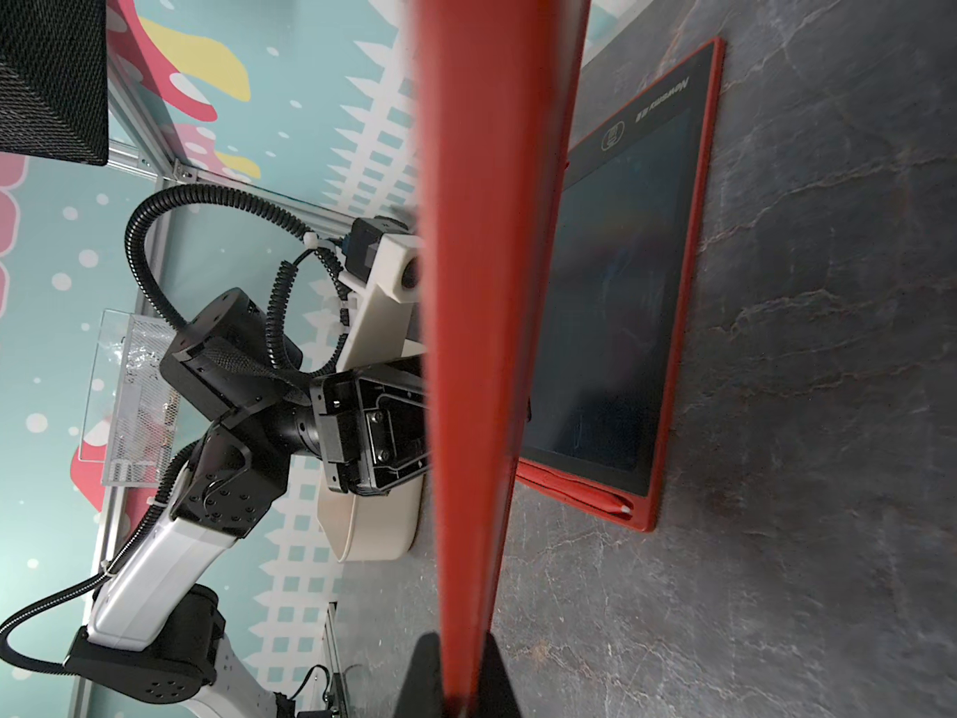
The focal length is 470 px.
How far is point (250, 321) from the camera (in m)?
0.313
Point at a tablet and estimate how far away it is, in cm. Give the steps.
Pixel: (635, 178)
Edge pixels: (584, 509), (648, 88)
Apparent size = sqrt((648 - 584)^2 + (509 - 88)^2) = 426 px
Actual size: about 22.4 cm
Distance = focal length * actual size / apparent size = 470 * 22.4 / 426 = 24.7 cm
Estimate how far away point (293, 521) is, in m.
0.966
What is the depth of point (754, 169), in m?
0.195
